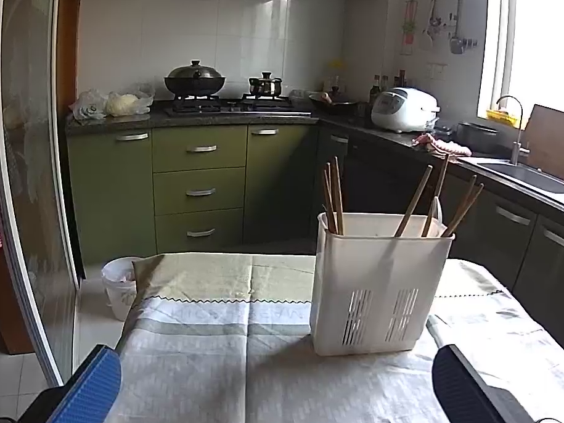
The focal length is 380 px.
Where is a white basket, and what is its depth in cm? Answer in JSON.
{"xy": [376, 283], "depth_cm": 39.0}
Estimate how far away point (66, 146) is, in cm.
155.6
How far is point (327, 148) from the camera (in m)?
1.89
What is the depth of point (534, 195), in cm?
91.6
